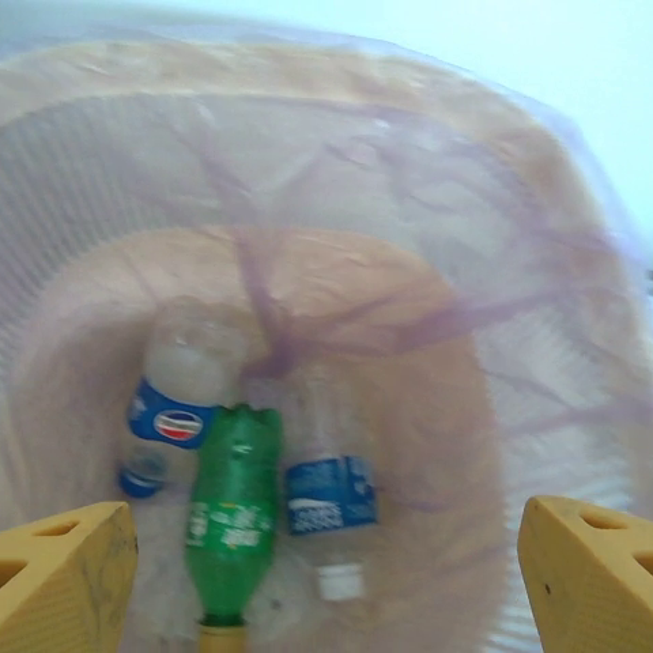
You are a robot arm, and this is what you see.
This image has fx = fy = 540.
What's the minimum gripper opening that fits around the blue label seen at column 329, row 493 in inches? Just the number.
2.3

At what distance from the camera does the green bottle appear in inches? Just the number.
13.5

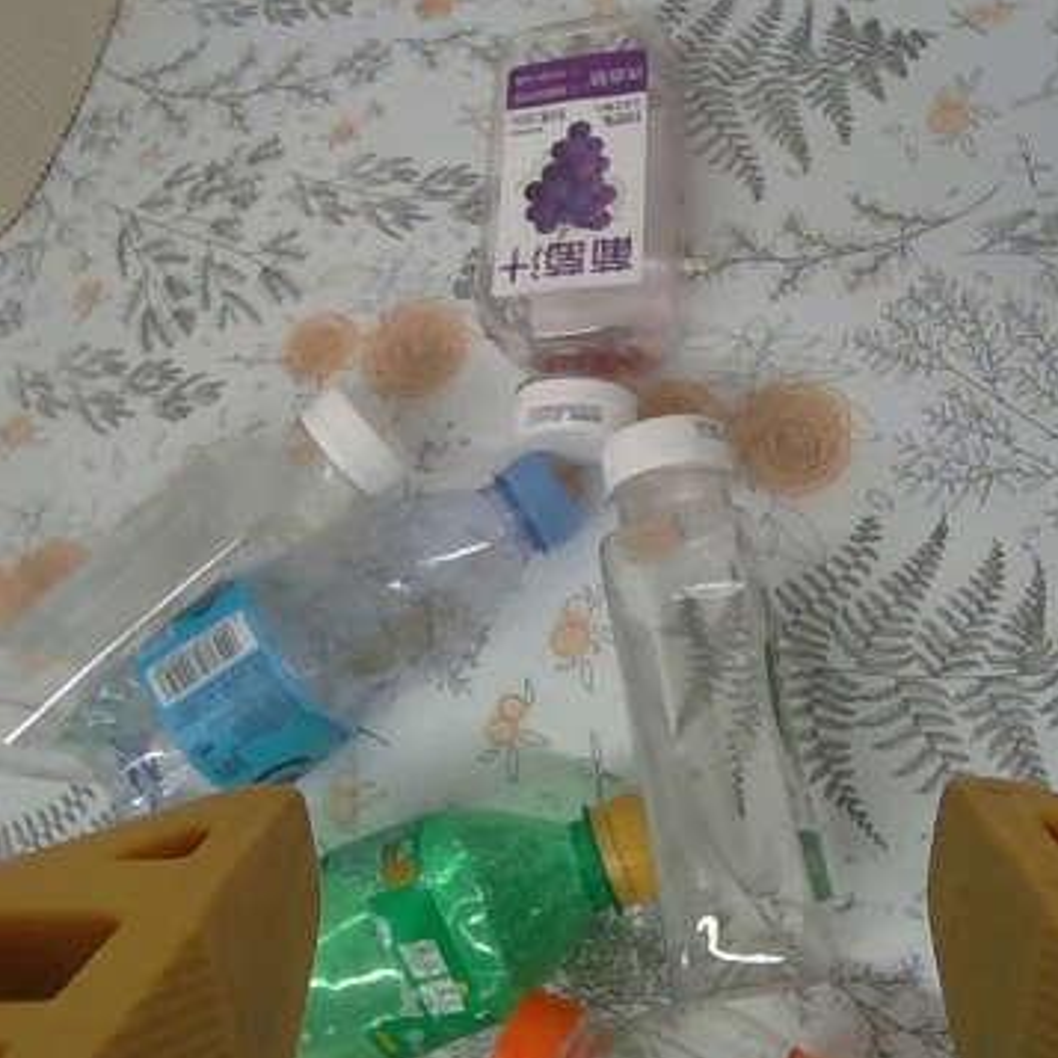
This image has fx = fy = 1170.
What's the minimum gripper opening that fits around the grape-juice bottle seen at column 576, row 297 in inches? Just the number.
2.7

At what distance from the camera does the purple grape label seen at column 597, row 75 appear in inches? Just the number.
16.1

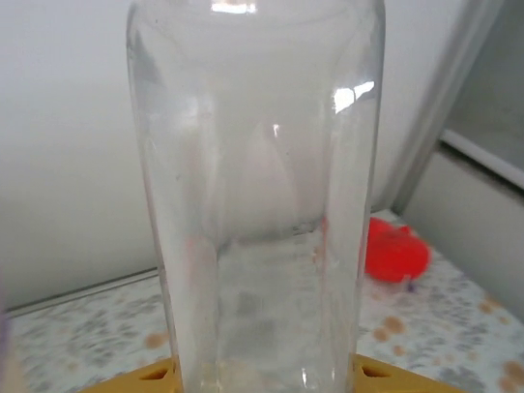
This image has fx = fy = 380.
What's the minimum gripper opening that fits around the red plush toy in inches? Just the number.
4.5

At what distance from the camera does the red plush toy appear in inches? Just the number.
28.4

